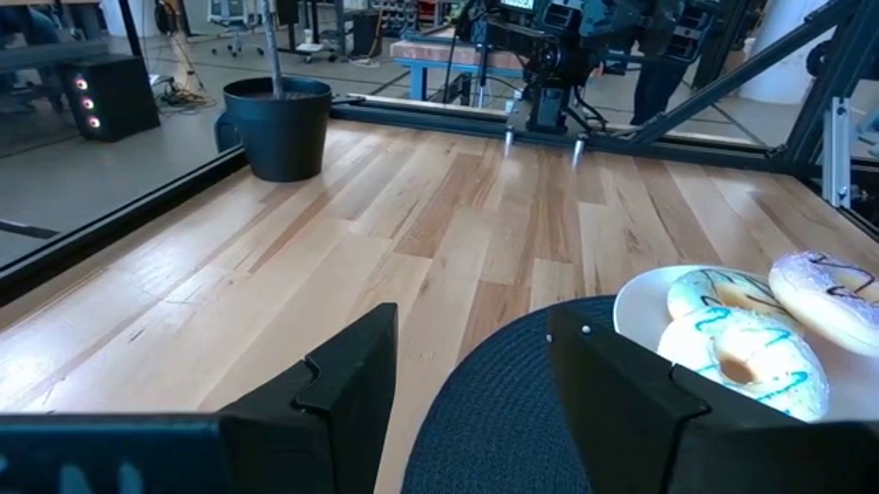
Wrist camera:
Query: How far should you strafe to line up with the cream donut at x=743, y=349?
A) right: 16.7cm B) left: 16.7cm
Result: A
Query: Would moving the gripper 20cm in its pointing direction leave it still before the cream donut at x=743, y=349?
A) Yes B) No
Result: B
Query: Estimate the vertical offset, in the gripper frame, from the end-effector axis to the cream donut at x=743, y=349.
A) down: 8.8cm B) up: 8.8cm
Result: A
